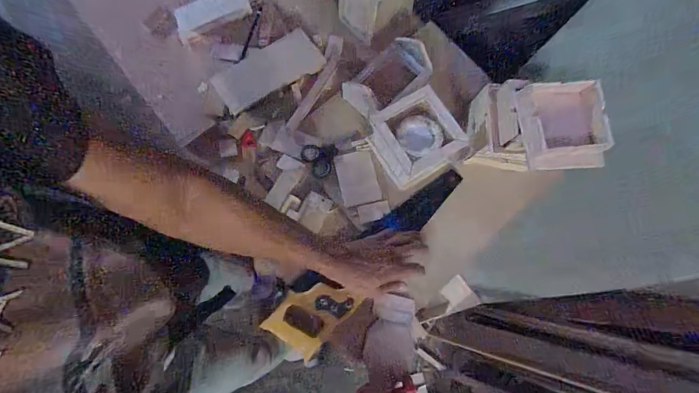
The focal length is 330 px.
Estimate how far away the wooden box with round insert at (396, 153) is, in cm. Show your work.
Endpoints: (378, 160), (451, 115)
Real span ≈ 14.1 cm
Span in the image = √((451 - 378)² + (160 - 115)²) = 86 px
Distance = focal length × real span / span in the image = 330 × 14.1 / 86 = 54.1 cm
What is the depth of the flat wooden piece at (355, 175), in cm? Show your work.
Endpoints: (351, 152), (364, 204)
Real span ≈ 9.2 cm
Span in the image = √((364 - 351)² + (204 - 152)²) = 54 px
Distance = focal length × real span / span in the image = 330 × 9.2 / 54 = 56.2 cm
